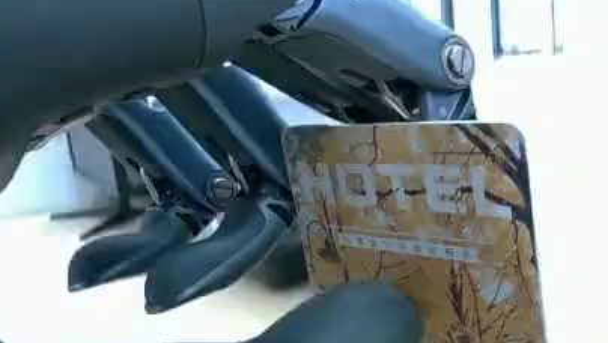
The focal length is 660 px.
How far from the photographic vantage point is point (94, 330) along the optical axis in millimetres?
834

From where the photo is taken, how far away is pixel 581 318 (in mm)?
488

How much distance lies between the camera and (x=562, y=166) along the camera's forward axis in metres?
0.461

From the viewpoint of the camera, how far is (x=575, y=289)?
0.482 metres

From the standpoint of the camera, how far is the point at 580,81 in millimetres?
457

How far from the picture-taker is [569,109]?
1.500ft
